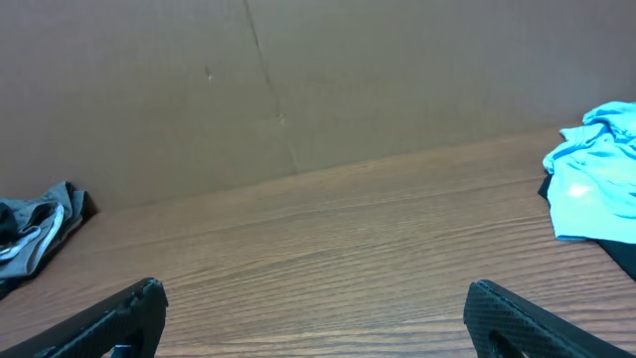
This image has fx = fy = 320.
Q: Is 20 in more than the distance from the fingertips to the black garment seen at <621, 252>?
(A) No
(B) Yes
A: (B)
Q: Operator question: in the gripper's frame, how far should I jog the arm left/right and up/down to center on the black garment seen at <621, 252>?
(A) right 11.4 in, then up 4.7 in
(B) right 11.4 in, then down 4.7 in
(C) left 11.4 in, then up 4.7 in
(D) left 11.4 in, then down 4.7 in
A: (B)
